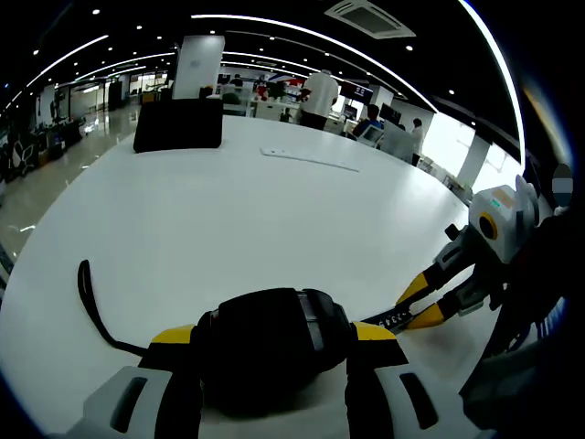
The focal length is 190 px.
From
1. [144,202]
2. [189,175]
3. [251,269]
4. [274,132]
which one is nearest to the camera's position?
[251,269]

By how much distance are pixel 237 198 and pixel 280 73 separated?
6842 millimetres

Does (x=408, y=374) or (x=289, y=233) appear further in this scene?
(x=289, y=233)

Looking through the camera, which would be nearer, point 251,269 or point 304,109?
point 251,269

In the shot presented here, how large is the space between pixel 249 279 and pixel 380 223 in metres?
0.26

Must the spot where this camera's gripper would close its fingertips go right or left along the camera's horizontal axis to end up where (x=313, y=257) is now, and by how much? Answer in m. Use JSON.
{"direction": "right", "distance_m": 0.032}

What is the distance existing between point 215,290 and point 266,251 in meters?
0.07

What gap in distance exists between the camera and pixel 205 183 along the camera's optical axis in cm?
28.6

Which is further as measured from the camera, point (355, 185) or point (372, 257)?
point (355, 185)

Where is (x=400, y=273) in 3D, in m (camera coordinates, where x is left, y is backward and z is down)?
(-0.166, -0.230, 0.059)

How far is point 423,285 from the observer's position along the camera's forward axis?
0.566 ft

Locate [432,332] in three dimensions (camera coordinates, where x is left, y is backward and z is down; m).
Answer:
(-0.189, -0.163, 0.126)

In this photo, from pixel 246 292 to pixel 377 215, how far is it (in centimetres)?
28.4

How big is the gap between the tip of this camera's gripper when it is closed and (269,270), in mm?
82

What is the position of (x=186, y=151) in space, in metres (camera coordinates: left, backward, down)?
(0.215, -0.369, -0.180)

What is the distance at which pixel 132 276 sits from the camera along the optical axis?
5.65 inches

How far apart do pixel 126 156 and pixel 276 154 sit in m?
0.37

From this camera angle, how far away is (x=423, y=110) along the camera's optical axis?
4.14m

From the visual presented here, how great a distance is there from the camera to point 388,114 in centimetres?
332.5

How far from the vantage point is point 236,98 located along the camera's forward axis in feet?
7.88

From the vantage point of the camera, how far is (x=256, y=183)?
0.32 metres

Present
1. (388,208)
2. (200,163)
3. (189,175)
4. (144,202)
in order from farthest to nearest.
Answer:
1. (388,208)
2. (200,163)
3. (189,175)
4. (144,202)

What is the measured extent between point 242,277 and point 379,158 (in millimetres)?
883

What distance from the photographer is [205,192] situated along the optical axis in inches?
10.51

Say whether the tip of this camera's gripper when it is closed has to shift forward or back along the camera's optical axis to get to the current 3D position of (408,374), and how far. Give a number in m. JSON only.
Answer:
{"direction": "back", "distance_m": 0.067}

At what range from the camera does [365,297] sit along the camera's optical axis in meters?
0.19

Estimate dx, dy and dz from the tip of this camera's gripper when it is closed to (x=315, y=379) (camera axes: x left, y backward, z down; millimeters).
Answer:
(-23, -4, 58)
